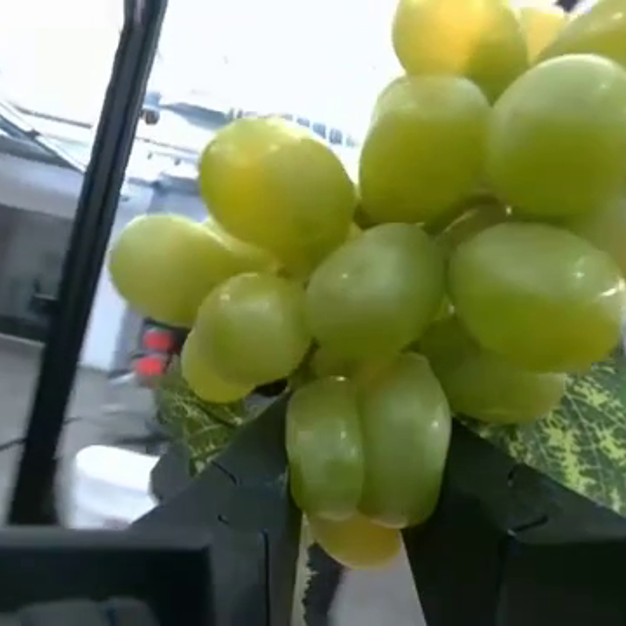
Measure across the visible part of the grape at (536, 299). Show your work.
True size ≈ 2.0 cm
Opposite edges: (533, 371), (541, 225)
Size in pixels = sqrt((541 - 533)^2 + (371 - 225)^2) = 146 px
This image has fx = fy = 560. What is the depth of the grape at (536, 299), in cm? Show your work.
Distance = focal length * true size / size in pixels = 560 * 2.0 / 146 = 7.7 cm
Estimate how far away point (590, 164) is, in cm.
7.2
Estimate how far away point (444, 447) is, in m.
0.08
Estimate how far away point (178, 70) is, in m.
3.93
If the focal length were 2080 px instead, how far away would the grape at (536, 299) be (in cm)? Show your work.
Distance = focal length * true size / size in pixels = 2080 * 2.0 / 146 = 28.5 cm
